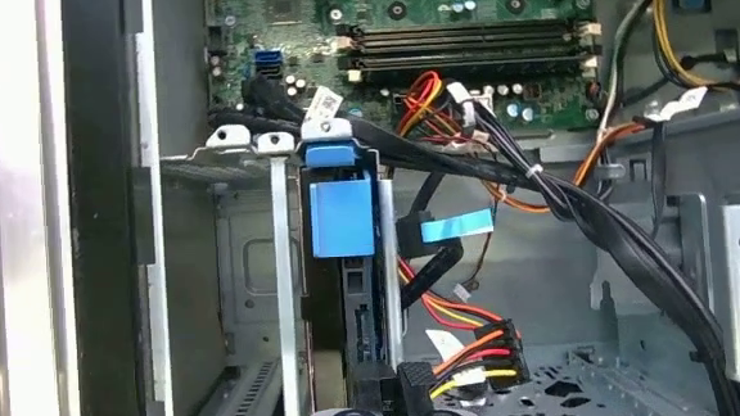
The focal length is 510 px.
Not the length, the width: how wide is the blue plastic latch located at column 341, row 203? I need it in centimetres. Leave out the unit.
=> 2
